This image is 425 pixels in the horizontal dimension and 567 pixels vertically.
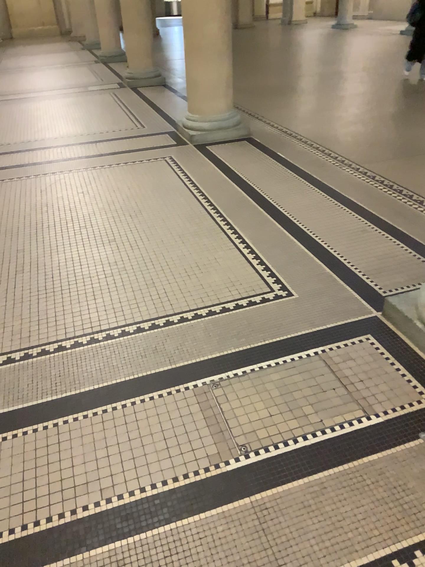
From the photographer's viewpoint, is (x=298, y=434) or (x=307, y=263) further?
(x=307, y=263)

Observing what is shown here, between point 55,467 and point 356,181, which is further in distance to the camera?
point 356,181

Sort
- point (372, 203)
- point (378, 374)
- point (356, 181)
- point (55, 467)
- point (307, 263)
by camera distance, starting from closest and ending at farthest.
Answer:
point (55, 467), point (378, 374), point (307, 263), point (372, 203), point (356, 181)

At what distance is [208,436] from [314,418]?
0.43 meters

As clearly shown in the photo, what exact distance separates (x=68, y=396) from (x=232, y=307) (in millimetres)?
973

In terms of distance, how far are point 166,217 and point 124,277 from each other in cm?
89

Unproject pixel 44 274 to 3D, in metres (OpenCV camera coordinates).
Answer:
(-1.07, -0.02, 2.99)

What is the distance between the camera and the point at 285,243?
10.4 feet

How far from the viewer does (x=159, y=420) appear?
1914mm

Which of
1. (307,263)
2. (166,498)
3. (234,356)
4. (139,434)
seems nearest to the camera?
(166,498)

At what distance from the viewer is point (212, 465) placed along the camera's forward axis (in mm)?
1721

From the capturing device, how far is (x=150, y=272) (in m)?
2.94

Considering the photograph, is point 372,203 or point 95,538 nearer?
point 95,538

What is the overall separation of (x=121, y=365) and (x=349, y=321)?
3.82ft

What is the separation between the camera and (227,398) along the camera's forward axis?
2002 mm

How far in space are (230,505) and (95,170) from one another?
12.5 feet

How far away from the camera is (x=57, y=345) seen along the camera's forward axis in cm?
236

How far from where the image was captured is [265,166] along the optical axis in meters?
4.55

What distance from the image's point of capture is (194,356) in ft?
7.33

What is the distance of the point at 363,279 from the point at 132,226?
68.1 inches

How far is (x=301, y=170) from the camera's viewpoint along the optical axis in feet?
14.4

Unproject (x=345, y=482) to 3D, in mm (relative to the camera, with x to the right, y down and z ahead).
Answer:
(464, 713, 1627)

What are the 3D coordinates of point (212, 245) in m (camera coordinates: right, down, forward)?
(0.01, -0.21, 3.20)
